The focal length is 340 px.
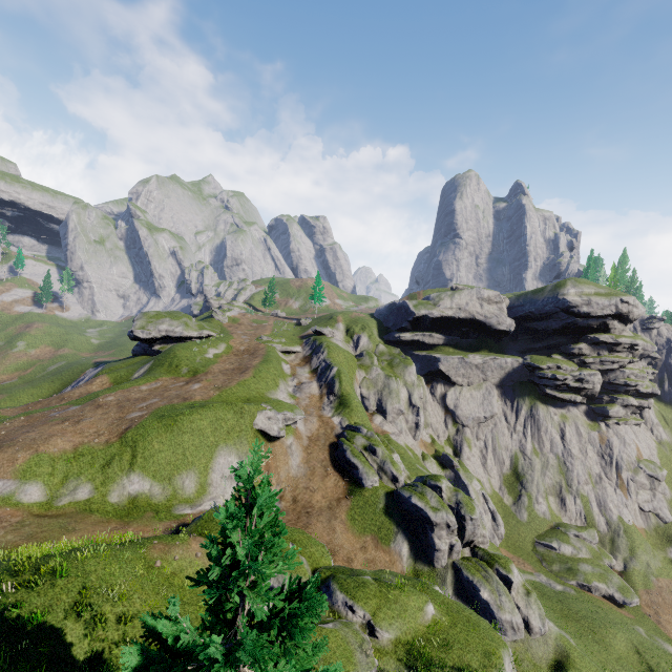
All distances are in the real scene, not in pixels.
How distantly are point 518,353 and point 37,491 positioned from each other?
76.0 meters

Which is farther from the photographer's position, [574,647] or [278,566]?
[574,647]

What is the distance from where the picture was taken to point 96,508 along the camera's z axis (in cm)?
2494

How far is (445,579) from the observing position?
26797mm

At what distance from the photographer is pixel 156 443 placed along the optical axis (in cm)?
2925

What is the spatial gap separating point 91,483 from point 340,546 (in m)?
20.5

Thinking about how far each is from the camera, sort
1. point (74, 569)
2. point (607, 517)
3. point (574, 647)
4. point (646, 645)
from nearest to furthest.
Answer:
1. point (74, 569)
2. point (574, 647)
3. point (646, 645)
4. point (607, 517)

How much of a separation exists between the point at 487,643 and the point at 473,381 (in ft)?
167

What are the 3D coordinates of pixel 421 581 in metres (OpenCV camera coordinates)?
(5.01, 14.35, 19.67)

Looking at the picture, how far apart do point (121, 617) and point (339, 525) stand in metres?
18.1

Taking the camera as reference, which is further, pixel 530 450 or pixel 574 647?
pixel 530 450

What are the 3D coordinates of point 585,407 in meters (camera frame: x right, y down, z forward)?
(47.22, 13.62, 63.62)

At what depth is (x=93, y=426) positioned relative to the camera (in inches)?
1214

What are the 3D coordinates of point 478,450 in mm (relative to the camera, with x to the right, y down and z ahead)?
(24731, 19986, 58406)

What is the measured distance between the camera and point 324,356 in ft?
178

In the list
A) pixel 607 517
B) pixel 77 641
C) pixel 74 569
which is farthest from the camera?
pixel 607 517

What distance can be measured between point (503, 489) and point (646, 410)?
36.4 m

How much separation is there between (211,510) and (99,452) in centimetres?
1302

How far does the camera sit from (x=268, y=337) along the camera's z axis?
57500 millimetres

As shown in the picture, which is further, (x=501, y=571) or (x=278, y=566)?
(x=501, y=571)

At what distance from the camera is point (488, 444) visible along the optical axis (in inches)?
2324

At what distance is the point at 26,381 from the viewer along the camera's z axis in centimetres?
6384

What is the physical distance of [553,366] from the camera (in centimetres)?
6034
